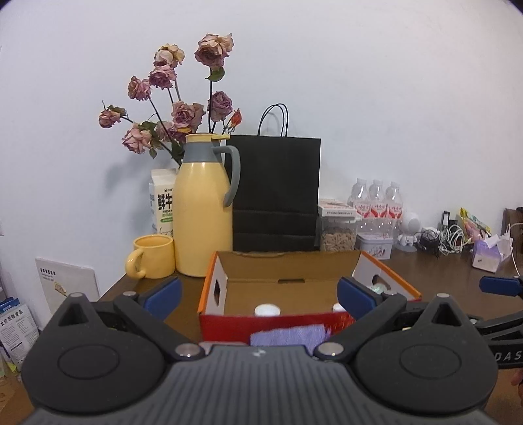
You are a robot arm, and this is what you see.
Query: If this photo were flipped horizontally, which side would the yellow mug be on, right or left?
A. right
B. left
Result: A
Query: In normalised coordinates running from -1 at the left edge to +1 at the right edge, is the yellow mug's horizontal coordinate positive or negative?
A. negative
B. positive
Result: A
